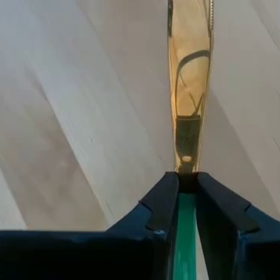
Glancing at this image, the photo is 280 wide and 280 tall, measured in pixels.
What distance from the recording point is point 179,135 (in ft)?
0.32

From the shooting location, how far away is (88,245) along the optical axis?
35mm

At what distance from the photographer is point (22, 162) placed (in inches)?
6.21

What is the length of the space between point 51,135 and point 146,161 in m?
0.06

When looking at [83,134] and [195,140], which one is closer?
[195,140]

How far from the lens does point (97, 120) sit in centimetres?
15.4

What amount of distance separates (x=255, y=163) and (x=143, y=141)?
66mm

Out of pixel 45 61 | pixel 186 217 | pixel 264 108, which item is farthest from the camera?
pixel 45 61

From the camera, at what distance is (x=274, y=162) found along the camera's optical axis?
0.453 feet

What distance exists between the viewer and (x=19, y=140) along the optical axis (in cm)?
15.9

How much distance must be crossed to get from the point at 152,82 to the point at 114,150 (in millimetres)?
47

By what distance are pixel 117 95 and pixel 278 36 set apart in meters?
0.10

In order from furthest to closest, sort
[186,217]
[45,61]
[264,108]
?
[45,61], [264,108], [186,217]

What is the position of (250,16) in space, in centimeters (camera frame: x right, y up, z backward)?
(6.6, 7.5, -14.8)

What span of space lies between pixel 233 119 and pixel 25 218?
0.450 ft

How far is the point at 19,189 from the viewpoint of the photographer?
15.7cm

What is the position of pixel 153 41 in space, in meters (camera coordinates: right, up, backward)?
(0.008, 0.060, -0.154)

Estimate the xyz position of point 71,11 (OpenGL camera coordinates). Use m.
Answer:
(-0.043, 0.082, -0.163)

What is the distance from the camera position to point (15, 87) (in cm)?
16.3

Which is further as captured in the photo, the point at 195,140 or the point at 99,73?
the point at 99,73

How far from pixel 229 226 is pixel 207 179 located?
34 mm

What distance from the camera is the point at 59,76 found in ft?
0.52

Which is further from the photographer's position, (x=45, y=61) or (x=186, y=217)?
(x=45, y=61)
